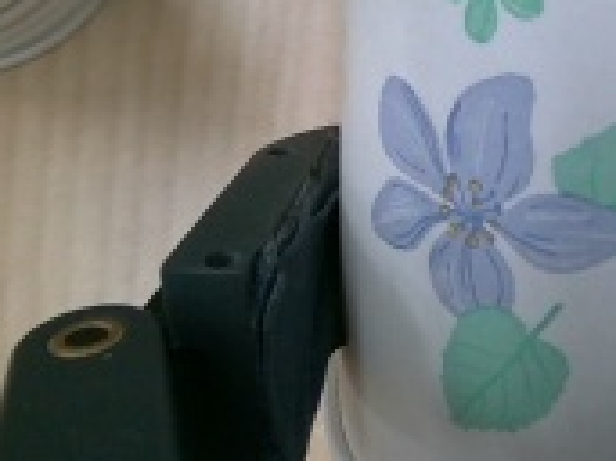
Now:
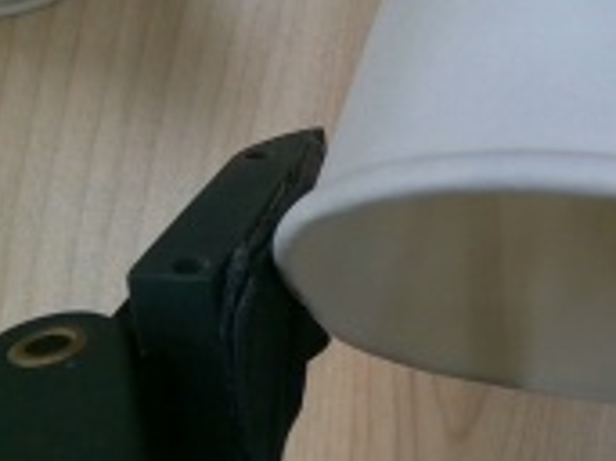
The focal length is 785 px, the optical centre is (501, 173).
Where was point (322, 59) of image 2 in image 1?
[334, 70]
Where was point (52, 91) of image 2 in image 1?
[64, 139]
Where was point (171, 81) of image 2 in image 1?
[182, 113]
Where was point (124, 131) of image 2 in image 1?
[140, 171]
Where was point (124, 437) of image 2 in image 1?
on the gripper
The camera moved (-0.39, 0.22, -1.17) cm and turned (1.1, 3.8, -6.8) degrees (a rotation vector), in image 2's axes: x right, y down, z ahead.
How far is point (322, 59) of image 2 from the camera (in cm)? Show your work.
Match in image 1: (334, 70)
Lens distortion: small
Without the rotation = (334, 70) rotated by (-1.1, -3.8, 6.8) degrees = (292, 61)
Shift in x = 292 - 322 = -30 px
Pixels from centre = 292 - 501 = -209 px
Depth = (focal length · move right - pixels from centre · move ahead) / shift = (785 · (-0.39) - (-209) · (-1.17)) / (-30) = (-306.15 - 244.53) / (-30) = -550.68 / (-30) = 18.4 cm
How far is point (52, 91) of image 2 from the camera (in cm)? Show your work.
Match in image 1: (64, 139)
Lens distortion: small
Without the rotation = (64, 139) rotated by (-1.1, -3.8, 6.8) degrees = (0, 96)
Shift in x = 0 - 52 = -52 px
Pixels from centre = 0 - 501 = -501 px
Depth = (focal length · move right - pixels from centre · move ahead) / shift = (785 · (-0.39) - (-501) · (-1.17)) / (-52) = (-306.15 - 586.17) / (-52) = -892.32 / (-52) = 17.2 cm
